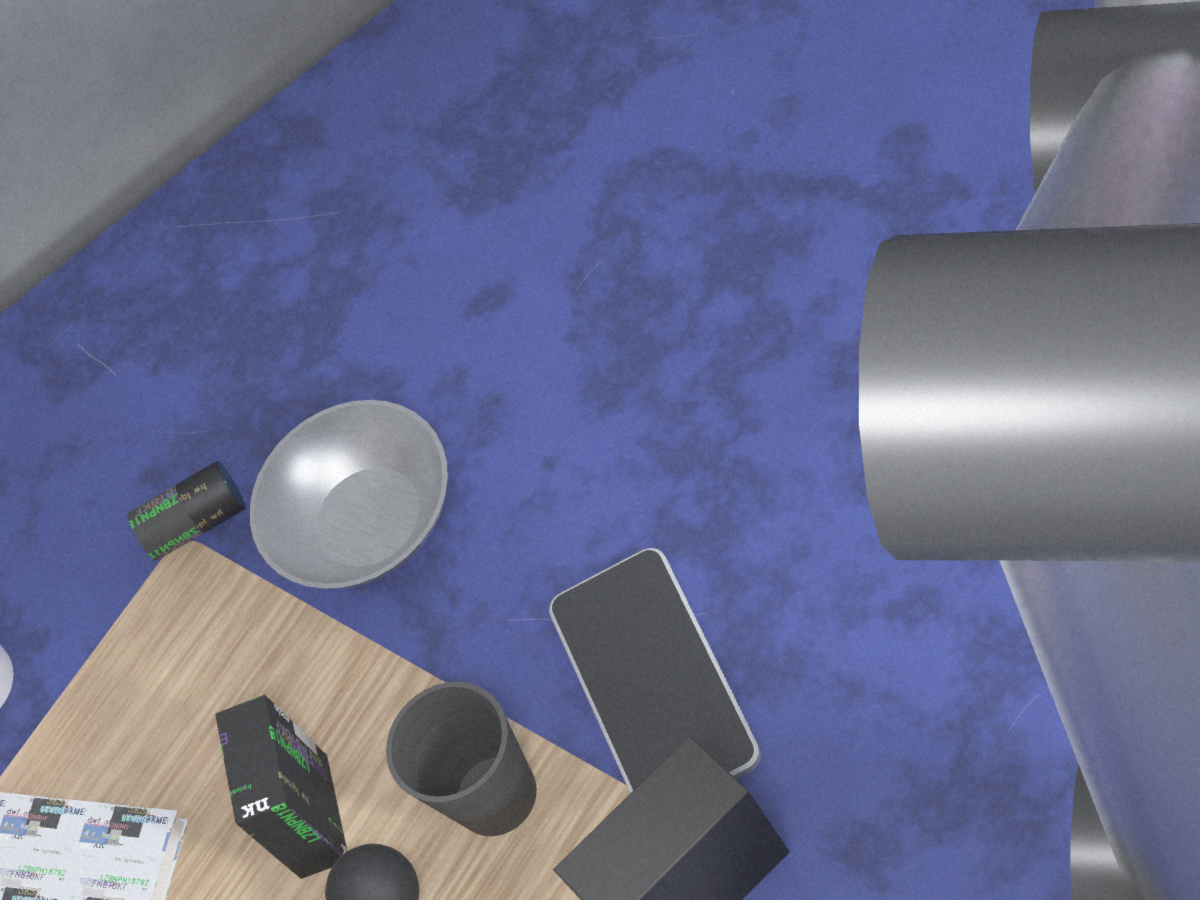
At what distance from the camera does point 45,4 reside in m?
1.524

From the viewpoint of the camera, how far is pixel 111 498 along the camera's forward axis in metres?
1.502

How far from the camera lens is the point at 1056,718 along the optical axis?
125.4 centimetres

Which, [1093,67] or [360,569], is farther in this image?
[360,569]

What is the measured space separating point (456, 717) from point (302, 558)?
6.86 inches

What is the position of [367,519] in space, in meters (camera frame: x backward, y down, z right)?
(-1.434, 0.040, -0.134)

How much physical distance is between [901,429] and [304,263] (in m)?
0.930

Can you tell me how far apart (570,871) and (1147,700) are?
1.511 feet

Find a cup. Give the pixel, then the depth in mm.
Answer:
[458,754], 1321 mm

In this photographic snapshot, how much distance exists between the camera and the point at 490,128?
155.4 cm

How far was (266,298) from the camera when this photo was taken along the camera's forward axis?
154.1 cm

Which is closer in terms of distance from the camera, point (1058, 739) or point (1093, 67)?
point (1093, 67)

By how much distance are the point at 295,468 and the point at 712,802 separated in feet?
1.244

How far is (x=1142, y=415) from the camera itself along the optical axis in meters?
0.640

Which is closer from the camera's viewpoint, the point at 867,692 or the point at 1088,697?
the point at 1088,697

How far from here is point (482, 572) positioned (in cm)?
139.8

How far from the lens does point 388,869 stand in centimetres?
127.5

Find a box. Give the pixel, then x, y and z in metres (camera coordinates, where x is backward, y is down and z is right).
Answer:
(281, 787), at (-1.267, 0.172, -0.162)

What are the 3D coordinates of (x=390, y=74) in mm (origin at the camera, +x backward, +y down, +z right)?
(-1601, -242, -135)
